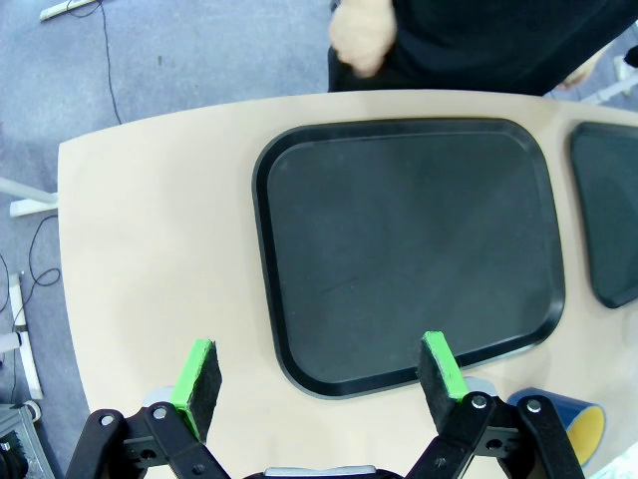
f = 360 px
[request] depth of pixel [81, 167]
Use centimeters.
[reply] That's 32 centimeters.
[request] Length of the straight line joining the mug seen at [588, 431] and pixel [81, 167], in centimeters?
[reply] Looks like 62 centimeters.
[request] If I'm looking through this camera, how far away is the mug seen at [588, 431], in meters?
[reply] 0.27 meters, roughly.
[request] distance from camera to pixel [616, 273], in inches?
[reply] Pixel [616, 273] sits about 16 inches away.
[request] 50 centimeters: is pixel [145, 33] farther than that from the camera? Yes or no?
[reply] Yes
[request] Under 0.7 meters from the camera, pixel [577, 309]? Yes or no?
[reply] Yes
